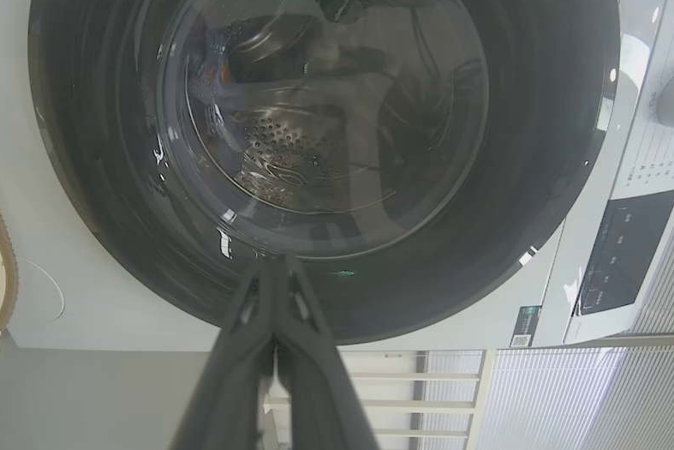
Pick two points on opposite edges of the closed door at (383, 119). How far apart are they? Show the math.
Physical size ≈ 45.3 cm
Edge pixels: (38, 119), (595, 119)
Size in pixels = 595 - 38 = 557 px
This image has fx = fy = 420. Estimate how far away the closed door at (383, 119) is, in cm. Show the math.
Depth = focal length · physical size / size in pixels = 420 · 45.3 / 557 = 34.2 cm
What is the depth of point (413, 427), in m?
1.560
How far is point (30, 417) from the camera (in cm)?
61.7
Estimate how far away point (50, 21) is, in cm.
32.1
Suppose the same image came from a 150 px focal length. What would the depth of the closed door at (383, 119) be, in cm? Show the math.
Depth = focal length · physical size / size in pixels = 150 · 45.3 / 557 = 12.2 cm
